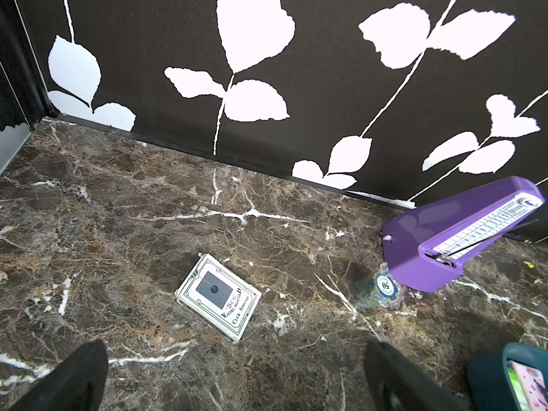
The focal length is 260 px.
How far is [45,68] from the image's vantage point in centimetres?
34.9

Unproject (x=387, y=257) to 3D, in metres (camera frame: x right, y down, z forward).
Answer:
(0.194, 0.085, 0.479)

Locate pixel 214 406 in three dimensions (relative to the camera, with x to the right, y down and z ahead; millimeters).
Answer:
(-66, 205, 274)

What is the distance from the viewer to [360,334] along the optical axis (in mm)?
392

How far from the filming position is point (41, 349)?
234mm

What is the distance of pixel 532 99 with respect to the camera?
0.431 m

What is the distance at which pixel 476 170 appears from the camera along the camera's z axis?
54.5cm

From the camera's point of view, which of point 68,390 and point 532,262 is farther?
point 532,262

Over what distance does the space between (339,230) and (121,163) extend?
38.3cm

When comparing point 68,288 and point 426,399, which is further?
point 68,288

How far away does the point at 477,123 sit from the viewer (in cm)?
46.1

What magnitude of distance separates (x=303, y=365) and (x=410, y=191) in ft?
1.373

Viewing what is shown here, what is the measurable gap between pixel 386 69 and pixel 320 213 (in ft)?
0.749

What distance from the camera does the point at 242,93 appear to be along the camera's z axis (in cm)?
40.0

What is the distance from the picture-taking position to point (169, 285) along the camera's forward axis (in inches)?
12.48

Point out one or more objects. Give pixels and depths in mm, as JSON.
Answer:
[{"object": "purple pyramid-shaped metronome", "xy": [456, 239], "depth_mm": 413}, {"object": "white card box", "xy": [218, 296], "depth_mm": 316}]

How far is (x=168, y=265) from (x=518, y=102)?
21.80 inches

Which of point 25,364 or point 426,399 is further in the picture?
point 25,364
